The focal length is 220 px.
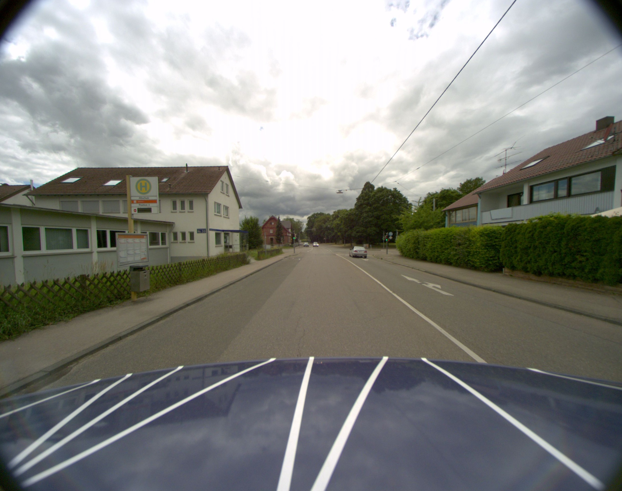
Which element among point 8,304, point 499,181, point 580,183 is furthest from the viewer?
point 499,181

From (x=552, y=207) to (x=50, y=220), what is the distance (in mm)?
30236

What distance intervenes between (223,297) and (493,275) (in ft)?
43.2

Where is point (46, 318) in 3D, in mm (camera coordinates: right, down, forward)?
(-5438, 1438, 4475)

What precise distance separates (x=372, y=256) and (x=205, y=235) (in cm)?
2005

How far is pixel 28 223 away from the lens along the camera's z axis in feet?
36.2

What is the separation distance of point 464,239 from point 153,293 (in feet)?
52.4

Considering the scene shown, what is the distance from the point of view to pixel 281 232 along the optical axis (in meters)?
68.7

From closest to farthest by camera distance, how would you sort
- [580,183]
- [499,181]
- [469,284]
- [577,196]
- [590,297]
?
1. [590,297]
2. [469,284]
3. [577,196]
4. [580,183]
5. [499,181]

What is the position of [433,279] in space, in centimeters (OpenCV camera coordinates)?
(622, 162, 1118)

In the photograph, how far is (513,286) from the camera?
28.2 ft

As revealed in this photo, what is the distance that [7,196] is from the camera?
84.5 ft

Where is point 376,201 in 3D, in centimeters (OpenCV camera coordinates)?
(1777, -1267, 6034)

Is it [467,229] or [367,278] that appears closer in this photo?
[367,278]

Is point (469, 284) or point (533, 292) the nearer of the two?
point (533, 292)

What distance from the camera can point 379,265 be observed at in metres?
17.6

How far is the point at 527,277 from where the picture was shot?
9.62 metres

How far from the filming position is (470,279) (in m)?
10.5

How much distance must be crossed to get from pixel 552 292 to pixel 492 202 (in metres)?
15.9

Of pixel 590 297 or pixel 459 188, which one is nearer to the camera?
pixel 590 297

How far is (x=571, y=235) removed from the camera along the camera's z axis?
773 cm

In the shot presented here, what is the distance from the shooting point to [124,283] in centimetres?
627

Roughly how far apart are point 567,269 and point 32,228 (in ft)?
78.6
